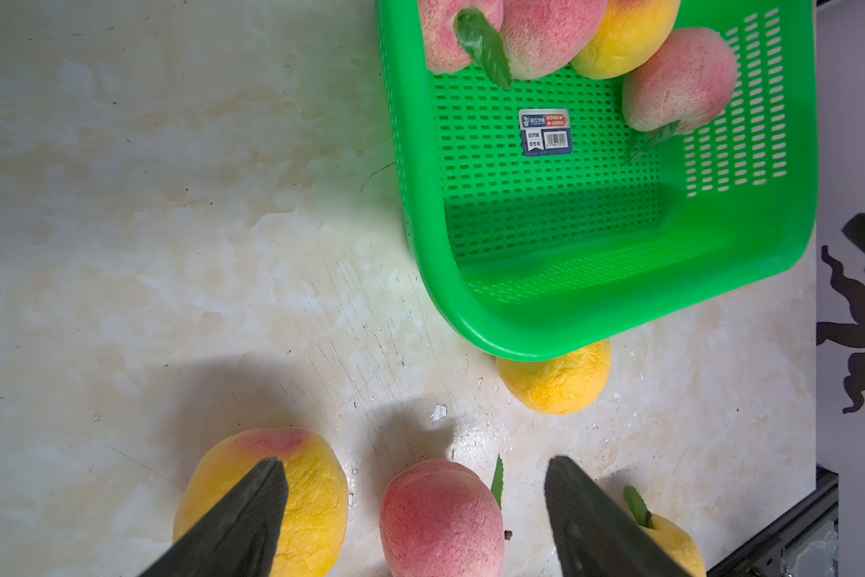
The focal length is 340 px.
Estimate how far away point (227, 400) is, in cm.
19.0
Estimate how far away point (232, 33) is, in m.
0.186
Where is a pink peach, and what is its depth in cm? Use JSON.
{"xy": [441, 531], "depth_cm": 17.9}
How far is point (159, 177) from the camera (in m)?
0.175
